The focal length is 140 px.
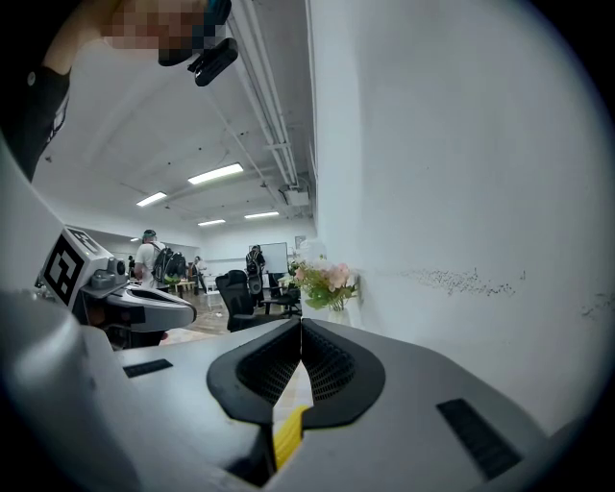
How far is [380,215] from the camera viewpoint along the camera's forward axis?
0.718ft

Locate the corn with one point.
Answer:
[289, 435]

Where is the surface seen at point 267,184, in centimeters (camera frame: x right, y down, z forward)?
(-101.0, -177.2, 379.5)

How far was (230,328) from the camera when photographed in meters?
1.479

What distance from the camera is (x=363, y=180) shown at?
26.9 centimetres

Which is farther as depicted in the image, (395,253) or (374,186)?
(374,186)

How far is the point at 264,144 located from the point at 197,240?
14.586 ft

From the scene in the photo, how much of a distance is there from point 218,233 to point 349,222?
5496mm

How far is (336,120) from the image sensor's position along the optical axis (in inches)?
15.29

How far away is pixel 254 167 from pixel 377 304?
12.364 feet

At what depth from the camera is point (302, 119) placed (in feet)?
6.761

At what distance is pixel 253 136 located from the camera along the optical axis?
2.337m

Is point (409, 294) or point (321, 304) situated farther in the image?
point (321, 304)

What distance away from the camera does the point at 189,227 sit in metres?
4.709

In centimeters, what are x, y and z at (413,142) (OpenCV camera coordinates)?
(11.3, -10.8, 10.8)

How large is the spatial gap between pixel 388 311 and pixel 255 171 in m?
3.941

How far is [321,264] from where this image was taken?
0.319m
